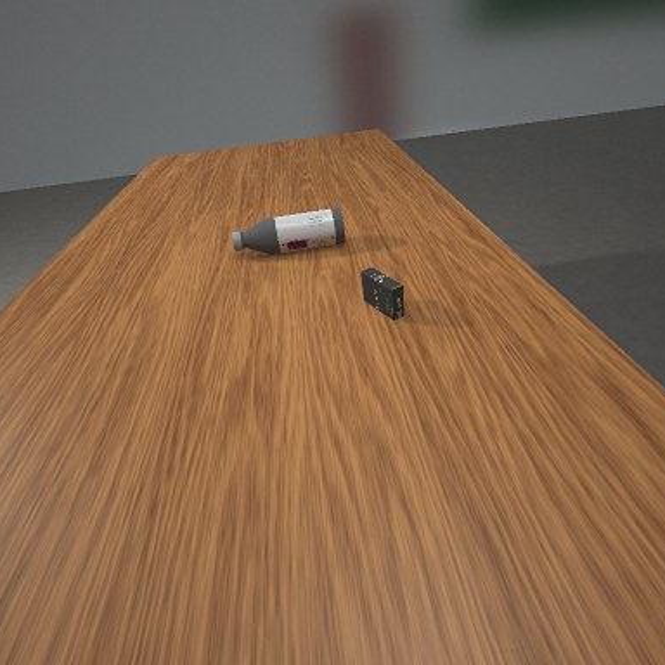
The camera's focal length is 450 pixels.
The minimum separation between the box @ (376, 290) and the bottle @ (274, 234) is 171 mm.
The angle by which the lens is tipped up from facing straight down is 57°.
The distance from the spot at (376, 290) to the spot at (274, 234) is 240 mm.
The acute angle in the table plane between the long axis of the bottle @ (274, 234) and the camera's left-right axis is 7°.
